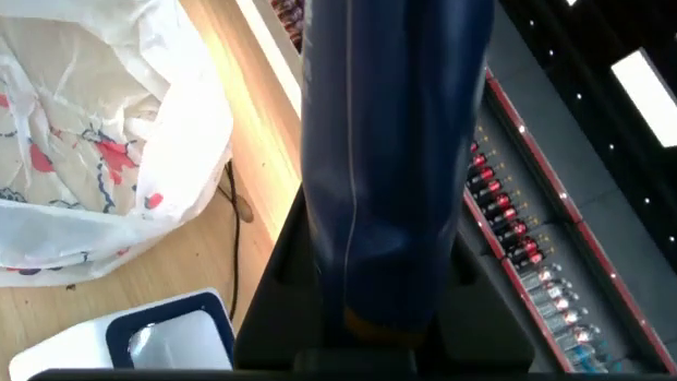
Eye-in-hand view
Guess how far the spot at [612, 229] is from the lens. roughly 2.123 metres
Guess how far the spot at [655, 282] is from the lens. roughly 2.057 metres
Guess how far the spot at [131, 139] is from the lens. roughly 0.376 metres
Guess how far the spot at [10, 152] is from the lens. roughly 0.264 metres
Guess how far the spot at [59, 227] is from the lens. roughly 0.233 metres
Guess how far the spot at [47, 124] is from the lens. roughly 0.304 metres
